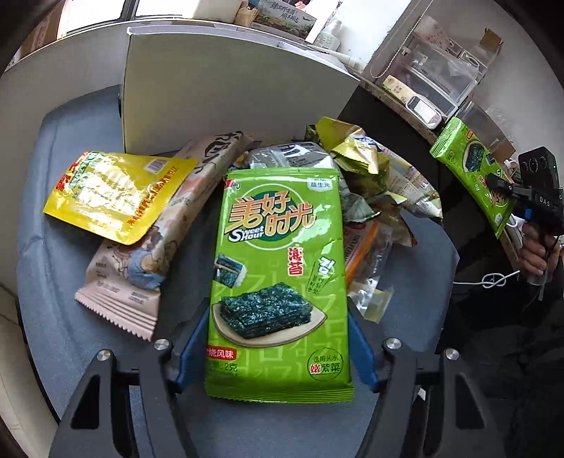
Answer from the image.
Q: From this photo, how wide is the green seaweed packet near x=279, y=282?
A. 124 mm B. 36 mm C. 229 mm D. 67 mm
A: D.
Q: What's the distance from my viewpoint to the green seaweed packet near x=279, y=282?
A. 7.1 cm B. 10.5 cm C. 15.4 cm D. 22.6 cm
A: B.
